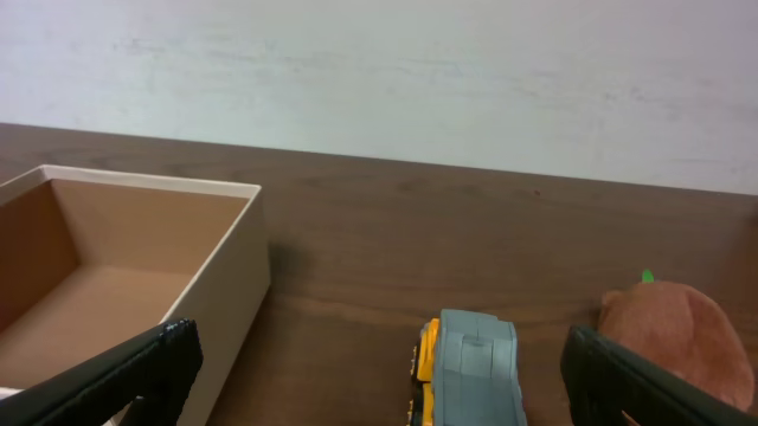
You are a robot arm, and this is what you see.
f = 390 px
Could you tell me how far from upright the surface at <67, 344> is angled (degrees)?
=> 89°.
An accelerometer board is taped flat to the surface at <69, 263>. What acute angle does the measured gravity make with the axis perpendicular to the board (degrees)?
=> 90°.
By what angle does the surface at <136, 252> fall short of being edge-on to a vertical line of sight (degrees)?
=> 1°.
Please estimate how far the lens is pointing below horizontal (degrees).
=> 31°.
